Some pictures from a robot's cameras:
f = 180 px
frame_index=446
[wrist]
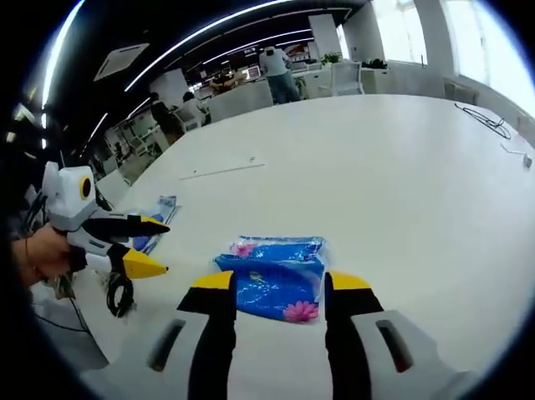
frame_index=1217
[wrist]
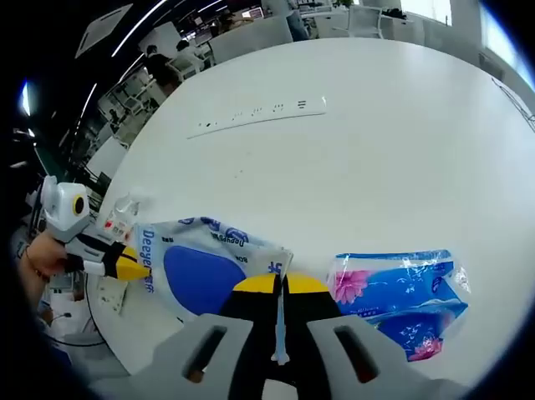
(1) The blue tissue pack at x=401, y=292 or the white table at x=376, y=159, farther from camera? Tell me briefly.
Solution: The farther one is the white table.
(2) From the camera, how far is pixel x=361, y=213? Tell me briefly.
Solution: Pixel x=361, y=213 sits about 0.16 m away.
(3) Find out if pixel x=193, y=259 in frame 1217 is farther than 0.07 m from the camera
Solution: yes
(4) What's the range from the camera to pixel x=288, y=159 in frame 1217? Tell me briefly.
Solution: 0.22 m.
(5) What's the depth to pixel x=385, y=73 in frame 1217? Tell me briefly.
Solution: 0.27 m or so.
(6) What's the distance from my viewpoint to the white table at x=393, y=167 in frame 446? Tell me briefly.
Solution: 0.29 m or so.
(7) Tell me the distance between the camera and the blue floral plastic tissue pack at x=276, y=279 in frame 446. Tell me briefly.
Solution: Its depth is about 0.19 m.
